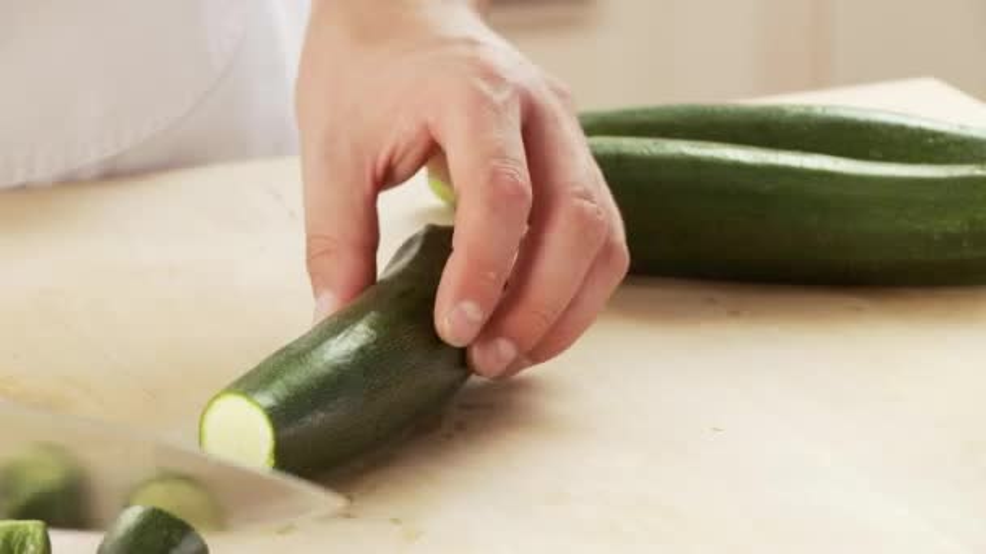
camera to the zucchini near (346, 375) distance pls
Roughly 0.814 m
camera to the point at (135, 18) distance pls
Roughly 1.079 m
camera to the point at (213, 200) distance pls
Roughly 1.074 m
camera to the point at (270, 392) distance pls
Roughly 0.797 m
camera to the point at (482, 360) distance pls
Roughly 0.854 m
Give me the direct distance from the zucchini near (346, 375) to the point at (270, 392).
Roughly 0.029 m
